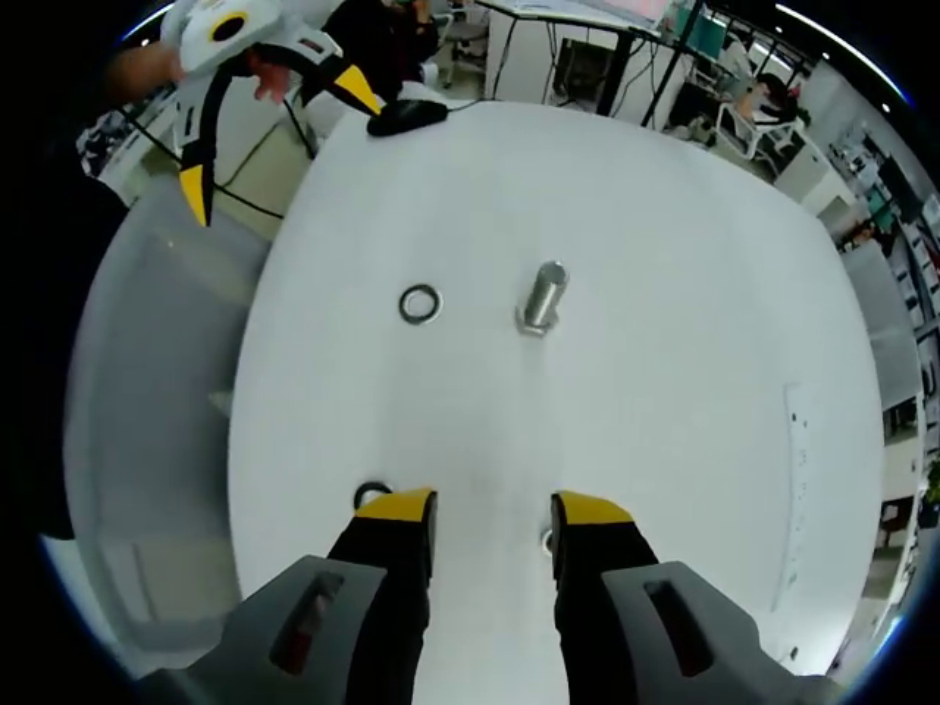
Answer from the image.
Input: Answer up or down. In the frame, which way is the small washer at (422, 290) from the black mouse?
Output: down
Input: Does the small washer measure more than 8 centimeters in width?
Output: no
